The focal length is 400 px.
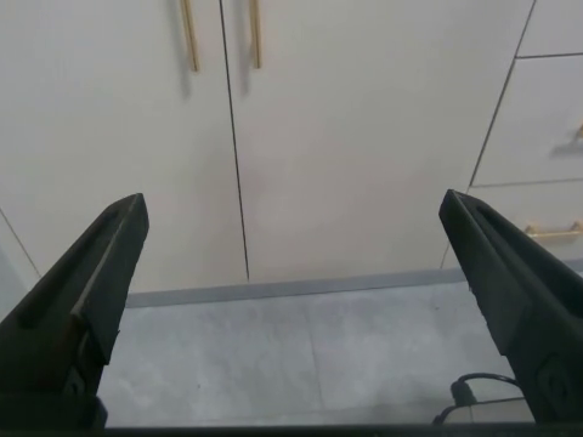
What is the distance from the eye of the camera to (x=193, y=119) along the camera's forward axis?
1.890 feet

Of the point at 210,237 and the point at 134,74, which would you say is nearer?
the point at 134,74

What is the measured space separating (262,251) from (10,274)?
462mm

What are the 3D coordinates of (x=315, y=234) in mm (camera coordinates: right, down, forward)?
(44, 31, 758)

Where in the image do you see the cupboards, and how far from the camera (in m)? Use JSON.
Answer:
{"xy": [367, 121], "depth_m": 0.620}

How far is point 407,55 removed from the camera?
1.846 ft

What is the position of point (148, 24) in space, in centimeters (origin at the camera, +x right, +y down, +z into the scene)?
(-17.8, -24.1, 48.7)

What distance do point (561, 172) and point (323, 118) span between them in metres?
0.47

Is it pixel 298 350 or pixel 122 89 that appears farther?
pixel 298 350

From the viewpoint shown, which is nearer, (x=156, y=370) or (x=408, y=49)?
(x=408, y=49)

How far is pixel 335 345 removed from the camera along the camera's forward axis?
2.739 feet

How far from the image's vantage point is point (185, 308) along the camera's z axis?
88.6 cm

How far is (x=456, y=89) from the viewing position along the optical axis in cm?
60.8

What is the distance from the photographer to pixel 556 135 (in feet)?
2.25

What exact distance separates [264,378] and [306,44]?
0.60 meters

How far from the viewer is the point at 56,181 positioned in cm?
60.4

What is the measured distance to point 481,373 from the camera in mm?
791

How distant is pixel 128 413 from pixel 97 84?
1.891 feet
